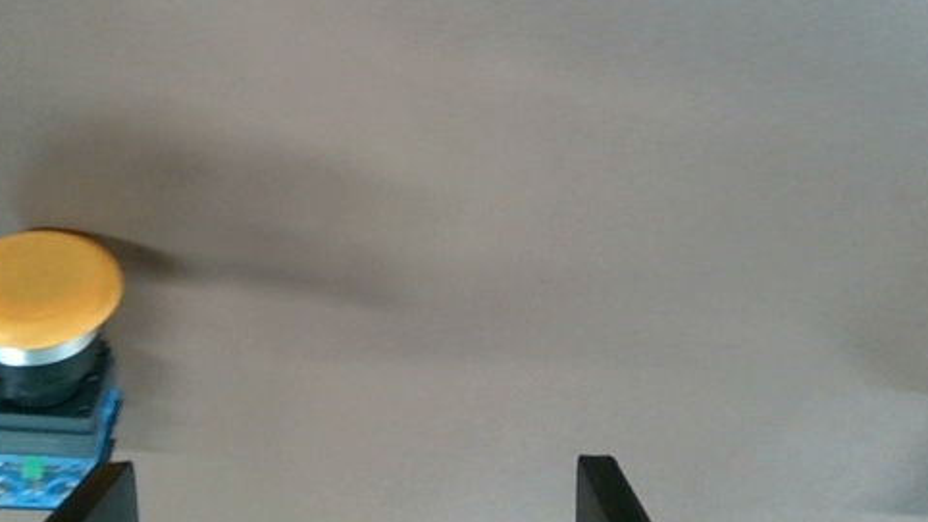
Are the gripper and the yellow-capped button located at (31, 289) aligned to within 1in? no
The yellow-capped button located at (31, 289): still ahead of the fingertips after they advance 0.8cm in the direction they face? yes
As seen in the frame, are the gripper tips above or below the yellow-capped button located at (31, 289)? below
